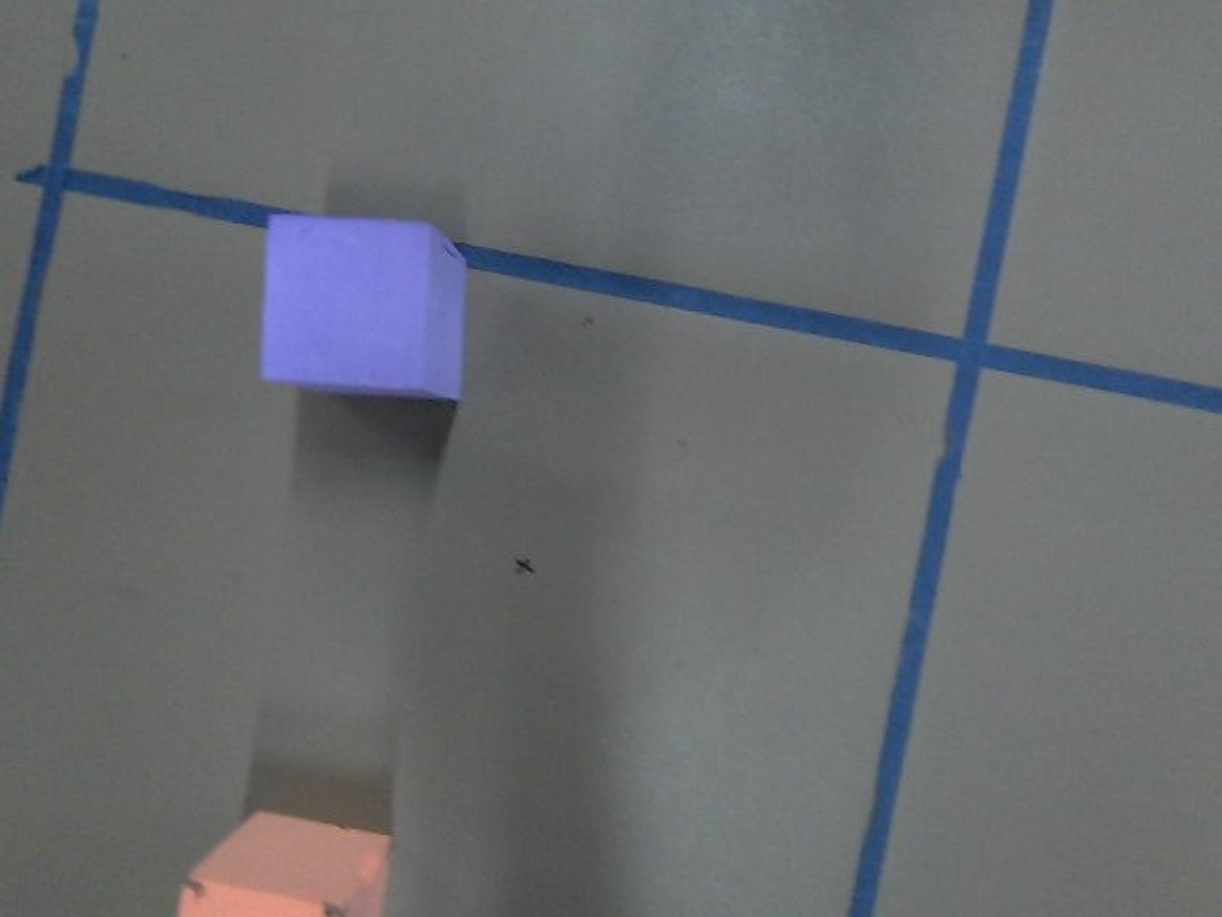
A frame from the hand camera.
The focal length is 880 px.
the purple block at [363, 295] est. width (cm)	7.6
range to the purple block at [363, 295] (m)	0.317
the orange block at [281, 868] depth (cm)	33.7
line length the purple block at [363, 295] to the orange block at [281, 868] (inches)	8.6
